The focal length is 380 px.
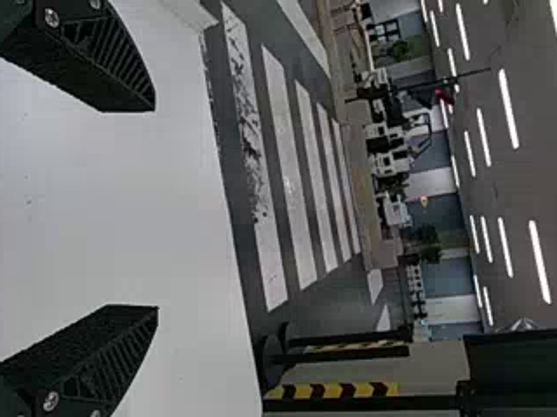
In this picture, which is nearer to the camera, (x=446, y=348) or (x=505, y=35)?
(x=446, y=348)

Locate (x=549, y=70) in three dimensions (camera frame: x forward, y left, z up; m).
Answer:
(4.038, -3.014, 1.543)

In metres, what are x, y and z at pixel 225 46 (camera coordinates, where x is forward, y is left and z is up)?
(2.705, 0.377, 1.163)

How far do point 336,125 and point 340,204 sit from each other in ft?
5.386

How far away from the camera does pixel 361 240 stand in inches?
262.07

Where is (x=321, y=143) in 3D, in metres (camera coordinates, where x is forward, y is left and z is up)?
(5.017, -0.572, 0.869)

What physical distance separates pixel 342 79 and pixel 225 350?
23.054ft

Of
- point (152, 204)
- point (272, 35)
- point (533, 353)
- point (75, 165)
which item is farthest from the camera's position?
point (272, 35)

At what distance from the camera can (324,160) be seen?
5.066m

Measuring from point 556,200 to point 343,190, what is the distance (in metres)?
2.823

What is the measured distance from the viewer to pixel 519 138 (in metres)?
5.497

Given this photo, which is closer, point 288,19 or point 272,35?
point 272,35

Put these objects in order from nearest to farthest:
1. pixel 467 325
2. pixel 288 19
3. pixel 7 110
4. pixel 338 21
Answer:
pixel 7 110 < pixel 288 19 < pixel 338 21 < pixel 467 325

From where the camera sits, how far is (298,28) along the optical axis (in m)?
4.905

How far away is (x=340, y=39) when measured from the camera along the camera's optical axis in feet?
25.120

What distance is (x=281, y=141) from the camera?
11.384 feet

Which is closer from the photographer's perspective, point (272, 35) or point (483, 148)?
point (272, 35)

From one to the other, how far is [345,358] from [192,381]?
6.199 ft

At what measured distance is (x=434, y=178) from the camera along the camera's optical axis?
14.209m

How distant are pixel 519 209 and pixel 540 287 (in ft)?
4.299

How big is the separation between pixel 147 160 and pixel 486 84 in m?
7.867

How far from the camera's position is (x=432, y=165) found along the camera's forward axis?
14.250 metres

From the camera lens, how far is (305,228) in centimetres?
370.6
